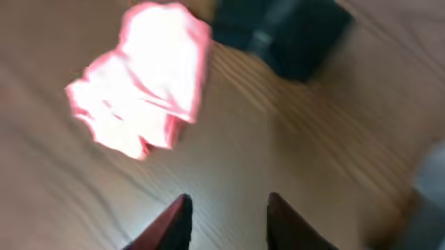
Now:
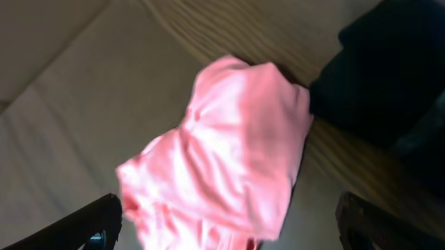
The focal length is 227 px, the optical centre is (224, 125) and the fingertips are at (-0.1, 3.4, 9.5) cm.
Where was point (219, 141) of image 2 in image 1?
[143, 53]
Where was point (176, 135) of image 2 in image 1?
[113, 53]
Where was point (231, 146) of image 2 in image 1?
[152, 56]
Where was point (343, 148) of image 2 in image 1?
[232, 60]
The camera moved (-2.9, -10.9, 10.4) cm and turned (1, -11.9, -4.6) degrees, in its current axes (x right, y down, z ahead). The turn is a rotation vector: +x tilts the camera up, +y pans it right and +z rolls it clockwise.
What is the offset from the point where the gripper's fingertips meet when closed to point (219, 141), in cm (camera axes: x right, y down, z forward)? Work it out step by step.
Match in image 1: (143, 53)
Lens distortion: small
Without the rotation = (143, 53) rotated by (-1, 11.9, 4.6) degrees = (199, 57)
Parallax in y = 57 - 141 = -84 px
Pixels from centre = 57 - 125 = -68 px
Depth = (focal length × move down - pixels from centre × move ahead) / parallax = (227 × (-10.9) - (-68) × 10.4) / (-84) = (-2474.3 - (-707.2)) / (-84) = -1767.1 / (-84) = 21.0 cm
Right of the camera = (x - centre x) × depth / focal length = (219 - 224) × 21.0 / 227 = -0.5 cm
Down from the camera = (y - centre y) × depth / focal length = (141 - 125) × 21.0 / 227 = 1.5 cm
Offset = (right, down, depth) - fingertips = (-0.5, 1.5, 21.0) - (-0.1, 3.4, 9.5) = (-0.4, -1.9, 11.5) cm
Would the fingertips close on that exact spot? no
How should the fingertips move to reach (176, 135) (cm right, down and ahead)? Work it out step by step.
Match in image 1: (113, 53)
Lens distortion: small
Without the rotation = (113, 53) rotated by (-1, 11.9, 4.6) degrees = (172, 56)
Parallax in y = 56 - 135 = -79 px
Pixels from centre = 56 - 125 = -69 px
Depth = (focal length × move down - pixels from centre × move ahead) / parallax = (227 × (-10.9) - (-69) × 10.4) / (-79) = (-2474.3 - (-717.6)) / (-79) = -1756.7 / (-79) = 22.2 cm
Right of the camera = (x - centre x) × depth / focal length = (176 - 224) × 22.2 / 227 = -4.7 cm
Down from the camera = (y - centre y) × depth / focal length = (135 - 125) × 22.2 / 227 = 1.0 cm
Offset = (right, down, depth) - fingertips = (-4.7, 1.0, 22.2) - (-0.1, 3.4, 9.5) = (-4.6, -2.4, 12.7) cm
Would the fingertips close on that exact spot? no
